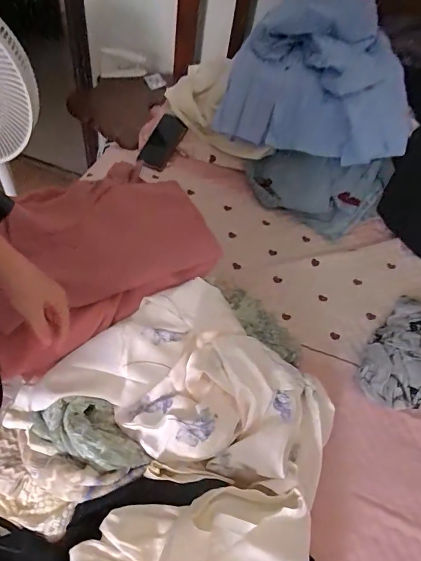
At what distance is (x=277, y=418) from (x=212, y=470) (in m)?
0.13

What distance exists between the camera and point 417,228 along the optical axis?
100.3 cm

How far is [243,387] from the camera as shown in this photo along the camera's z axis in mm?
549

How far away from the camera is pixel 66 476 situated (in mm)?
444

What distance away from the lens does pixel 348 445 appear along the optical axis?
64.1cm

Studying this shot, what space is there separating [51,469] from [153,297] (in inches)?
11.61

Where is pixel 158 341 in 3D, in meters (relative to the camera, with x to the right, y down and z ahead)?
(-0.081, 0.095, 0.554)

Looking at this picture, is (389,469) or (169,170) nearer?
(389,469)

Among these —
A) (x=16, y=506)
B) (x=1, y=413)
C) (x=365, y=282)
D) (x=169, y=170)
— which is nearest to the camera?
(x=16, y=506)

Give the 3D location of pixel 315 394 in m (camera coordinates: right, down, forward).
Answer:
(0.172, 0.194, 0.629)

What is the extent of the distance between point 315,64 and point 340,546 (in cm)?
95.6

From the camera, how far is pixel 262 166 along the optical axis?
40.58 inches

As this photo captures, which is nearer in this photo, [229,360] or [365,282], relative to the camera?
[229,360]

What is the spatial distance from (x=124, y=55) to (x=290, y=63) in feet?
1.98

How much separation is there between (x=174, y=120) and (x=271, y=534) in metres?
1.02

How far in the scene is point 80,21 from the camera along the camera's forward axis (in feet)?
4.14

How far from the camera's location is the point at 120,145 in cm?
110.4

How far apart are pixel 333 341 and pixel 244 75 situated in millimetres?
703

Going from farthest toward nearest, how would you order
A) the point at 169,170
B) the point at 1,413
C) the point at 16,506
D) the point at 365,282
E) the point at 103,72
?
the point at 103,72
the point at 169,170
the point at 365,282
the point at 1,413
the point at 16,506

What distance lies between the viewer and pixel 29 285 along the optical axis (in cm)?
41.0

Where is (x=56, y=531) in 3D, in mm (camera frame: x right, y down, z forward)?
(-205, 337, 429)

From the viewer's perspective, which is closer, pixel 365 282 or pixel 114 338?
pixel 114 338

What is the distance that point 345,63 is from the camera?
36.05 inches
